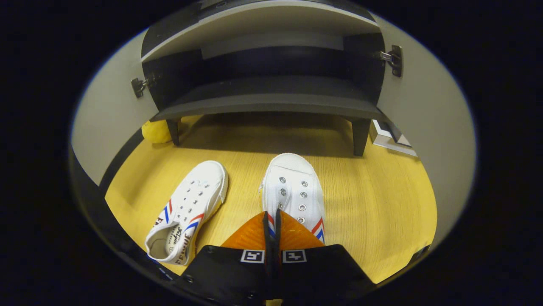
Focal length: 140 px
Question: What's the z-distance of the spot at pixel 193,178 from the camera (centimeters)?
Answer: 18.9

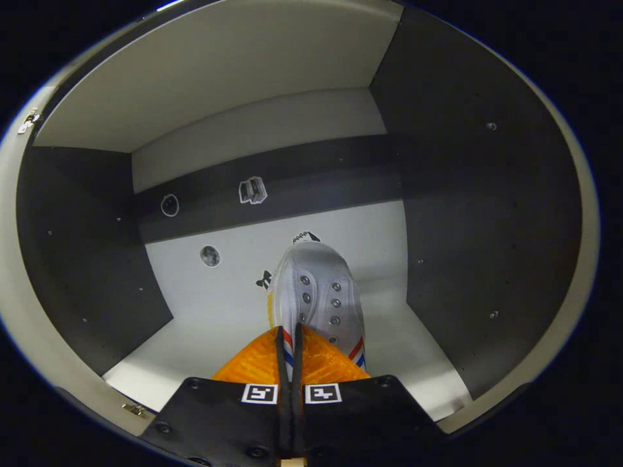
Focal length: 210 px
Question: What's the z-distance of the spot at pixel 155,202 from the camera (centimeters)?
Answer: 29.5

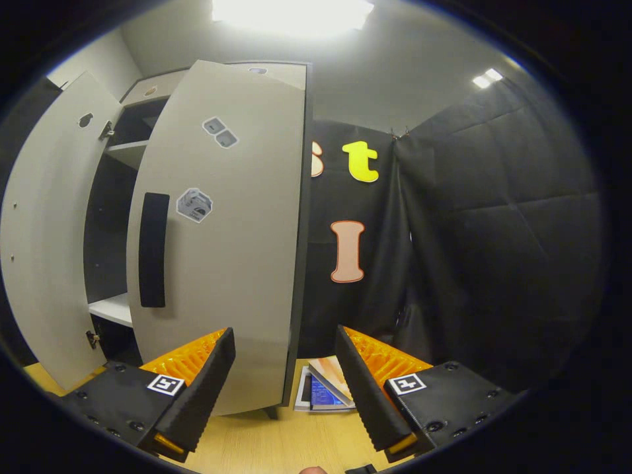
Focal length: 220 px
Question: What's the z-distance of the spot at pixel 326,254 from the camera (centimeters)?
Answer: 100.7

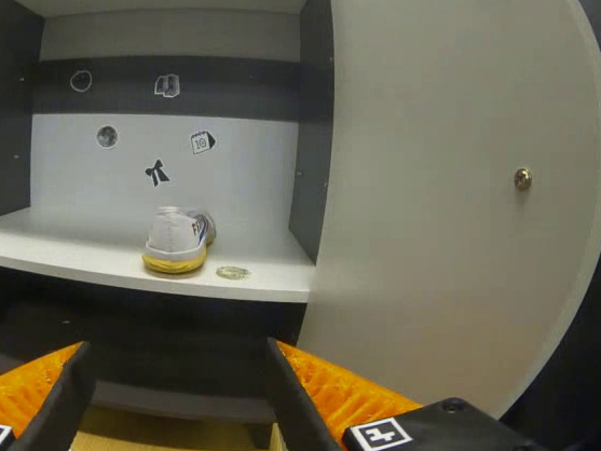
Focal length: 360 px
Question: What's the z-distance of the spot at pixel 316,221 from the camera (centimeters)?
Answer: 44.9

